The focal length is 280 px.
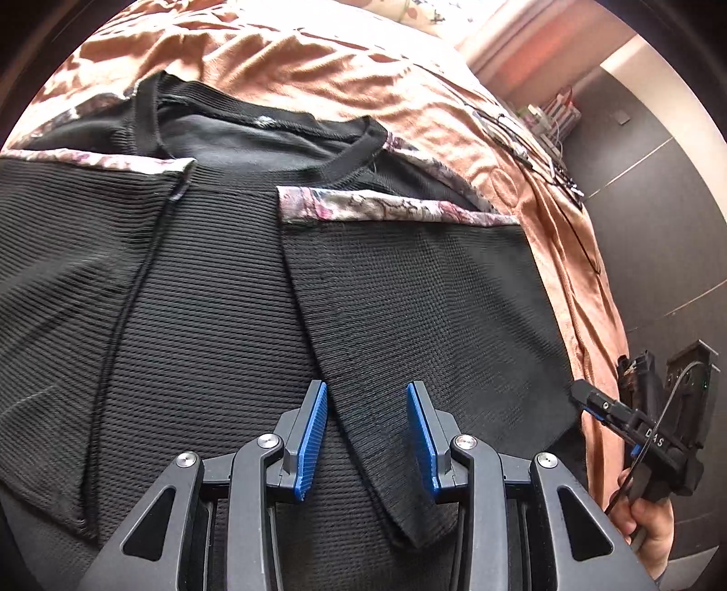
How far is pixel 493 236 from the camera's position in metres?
0.213

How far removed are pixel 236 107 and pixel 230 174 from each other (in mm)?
72

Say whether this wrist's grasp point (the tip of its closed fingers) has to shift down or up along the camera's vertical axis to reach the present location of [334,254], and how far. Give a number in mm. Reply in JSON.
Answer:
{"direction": "up", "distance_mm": 66}

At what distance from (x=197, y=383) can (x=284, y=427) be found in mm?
42

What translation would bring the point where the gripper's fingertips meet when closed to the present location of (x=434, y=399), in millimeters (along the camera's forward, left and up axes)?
(6, -36, -9)

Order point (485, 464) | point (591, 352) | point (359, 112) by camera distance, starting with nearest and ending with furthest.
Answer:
1. point (485, 464)
2. point (359, 112)
3. point (591, 352)

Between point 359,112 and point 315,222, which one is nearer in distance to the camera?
point 315,222

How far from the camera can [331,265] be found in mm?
140

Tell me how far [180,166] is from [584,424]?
395 millimetres

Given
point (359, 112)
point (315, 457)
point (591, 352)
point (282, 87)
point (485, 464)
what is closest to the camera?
point (485, 464)

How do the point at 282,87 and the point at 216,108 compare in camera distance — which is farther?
the point at 282,87

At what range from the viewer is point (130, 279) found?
8.9 centimetres

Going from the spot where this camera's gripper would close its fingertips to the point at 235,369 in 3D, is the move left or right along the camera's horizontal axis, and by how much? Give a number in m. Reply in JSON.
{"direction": "left", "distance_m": 0.053}

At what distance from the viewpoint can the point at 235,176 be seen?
0.133 metres

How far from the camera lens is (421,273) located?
0.539 ft

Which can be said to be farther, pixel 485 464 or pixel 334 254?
pixel 334 254

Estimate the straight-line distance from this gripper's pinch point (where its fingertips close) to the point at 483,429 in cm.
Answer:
7.6

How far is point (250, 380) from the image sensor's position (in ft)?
0.347

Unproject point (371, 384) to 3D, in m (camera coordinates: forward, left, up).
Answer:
(0.126, -0.003, -0.032)

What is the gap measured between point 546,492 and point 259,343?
11.6 cm

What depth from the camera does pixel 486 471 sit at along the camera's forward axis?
0.204ft

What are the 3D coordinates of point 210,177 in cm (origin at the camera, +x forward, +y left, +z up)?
(12.5, 8.6, 7.6)

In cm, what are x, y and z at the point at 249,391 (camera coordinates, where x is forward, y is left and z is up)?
(10.4, 4.7, -3.1)

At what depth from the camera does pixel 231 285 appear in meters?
0.113

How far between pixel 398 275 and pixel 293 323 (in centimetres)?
6.7

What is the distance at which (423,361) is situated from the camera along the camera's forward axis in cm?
14.3

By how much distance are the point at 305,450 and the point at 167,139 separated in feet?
0.620
